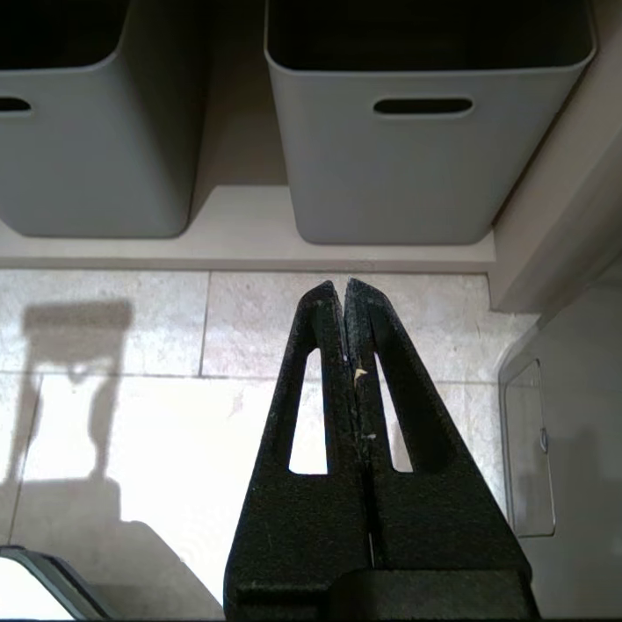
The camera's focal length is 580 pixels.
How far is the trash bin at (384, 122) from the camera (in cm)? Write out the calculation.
Physical size ≈ 22.4 cm
Edges: (278, 122), (550, 122)
Size in the image = 550 - 278 = 272 px
Distance from the camera = focal length · physical size / size in the image = 580 · 22.4 / 272 = 47.8 cm
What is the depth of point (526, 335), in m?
0.631
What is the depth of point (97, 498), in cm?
63.8
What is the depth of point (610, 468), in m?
0.389
